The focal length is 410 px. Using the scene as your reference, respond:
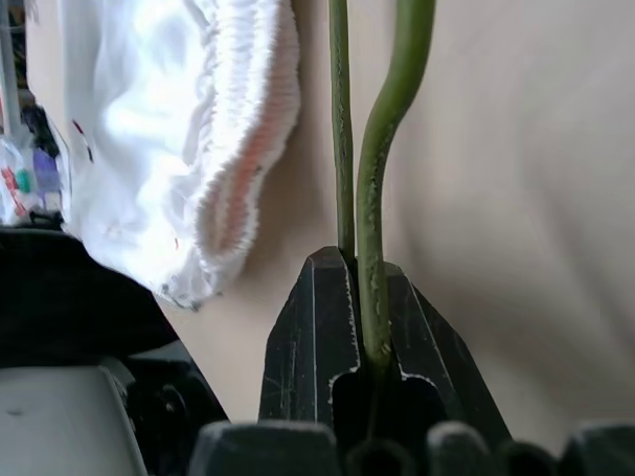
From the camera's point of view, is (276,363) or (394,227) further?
(394,227)

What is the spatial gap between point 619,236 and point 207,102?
0.141 meters

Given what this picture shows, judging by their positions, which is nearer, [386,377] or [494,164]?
[386,377]

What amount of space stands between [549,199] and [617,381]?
0.038 metres

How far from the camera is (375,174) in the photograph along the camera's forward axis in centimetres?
7.1

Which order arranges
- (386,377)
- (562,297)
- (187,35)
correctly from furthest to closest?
(187,35) > (562,297) > (386,377)

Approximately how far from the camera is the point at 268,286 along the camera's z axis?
163 mm

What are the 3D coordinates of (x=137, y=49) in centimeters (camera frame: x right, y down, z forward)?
(-9.8, -10.3, 22.4)

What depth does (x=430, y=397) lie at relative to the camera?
58 millimetres

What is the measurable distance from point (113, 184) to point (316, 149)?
0.212 metres

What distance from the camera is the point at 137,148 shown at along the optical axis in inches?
9.71

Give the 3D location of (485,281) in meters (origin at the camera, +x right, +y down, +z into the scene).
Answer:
(0.040, 0.010, 0.097)

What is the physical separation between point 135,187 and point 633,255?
250 mm

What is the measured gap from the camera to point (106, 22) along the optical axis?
257 mm

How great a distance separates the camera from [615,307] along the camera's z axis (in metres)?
0.079

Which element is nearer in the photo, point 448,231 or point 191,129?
point 448,231

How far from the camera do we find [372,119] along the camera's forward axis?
68 millimetres

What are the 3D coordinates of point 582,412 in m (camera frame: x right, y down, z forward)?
(0.056, 0.037, 0.086)

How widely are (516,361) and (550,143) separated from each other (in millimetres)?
49

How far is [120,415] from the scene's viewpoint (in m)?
0.286

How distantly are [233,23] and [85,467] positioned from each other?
27.0 cm

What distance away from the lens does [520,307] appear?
92mm

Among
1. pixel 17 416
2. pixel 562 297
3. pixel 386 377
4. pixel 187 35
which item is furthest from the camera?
pixel 17 416
